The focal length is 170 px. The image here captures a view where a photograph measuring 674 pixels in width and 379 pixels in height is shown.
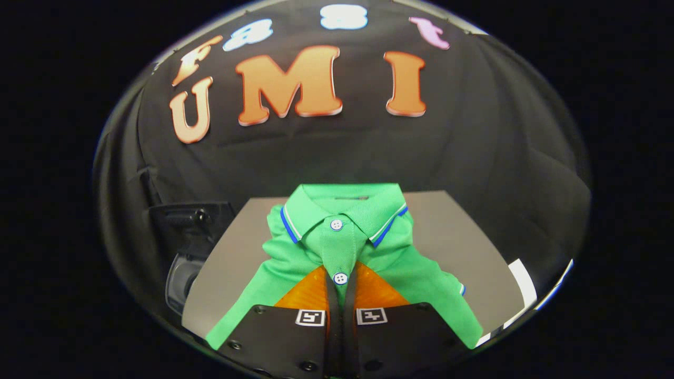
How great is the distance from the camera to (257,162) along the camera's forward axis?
57.5 cm

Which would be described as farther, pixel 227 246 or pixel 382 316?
pixel 227 246

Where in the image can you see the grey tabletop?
(463, 231)

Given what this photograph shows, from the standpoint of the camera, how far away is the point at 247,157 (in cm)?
56.1

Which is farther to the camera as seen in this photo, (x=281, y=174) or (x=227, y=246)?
(x=281, y=174)

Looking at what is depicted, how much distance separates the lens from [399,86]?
42.9 cm

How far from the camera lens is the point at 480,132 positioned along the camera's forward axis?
0.51 meters

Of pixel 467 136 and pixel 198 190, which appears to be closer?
pixel 467 136

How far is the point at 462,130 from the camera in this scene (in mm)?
511

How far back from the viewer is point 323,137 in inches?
21.01

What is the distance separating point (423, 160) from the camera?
1.928 ft

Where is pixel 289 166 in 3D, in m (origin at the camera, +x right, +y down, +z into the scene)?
(-0.186, -0.123, 0.592)

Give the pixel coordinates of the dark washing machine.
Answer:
(184, 247)

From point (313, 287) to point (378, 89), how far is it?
58.8 centimetres

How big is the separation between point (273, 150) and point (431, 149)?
574 mm

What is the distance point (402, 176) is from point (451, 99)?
41.5 cm

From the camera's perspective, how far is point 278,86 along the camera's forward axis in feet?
1.36

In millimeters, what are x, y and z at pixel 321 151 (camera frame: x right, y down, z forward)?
(-67, -173, 563)

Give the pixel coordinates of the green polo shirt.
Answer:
[337, 237]

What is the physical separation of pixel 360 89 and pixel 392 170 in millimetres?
346
